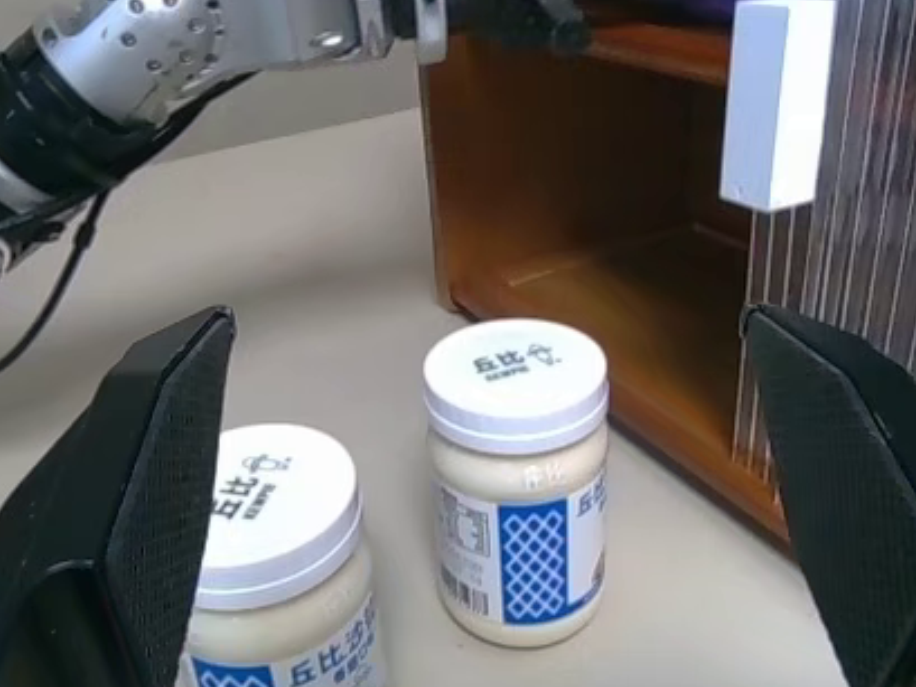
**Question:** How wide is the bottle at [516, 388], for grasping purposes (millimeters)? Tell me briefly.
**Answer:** The bottle at [516, 388]: about 49 mm.

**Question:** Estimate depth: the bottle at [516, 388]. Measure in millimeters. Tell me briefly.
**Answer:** It's about 253 mm away.

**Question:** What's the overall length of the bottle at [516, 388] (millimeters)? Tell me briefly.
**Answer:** My estimate is 101 mm.

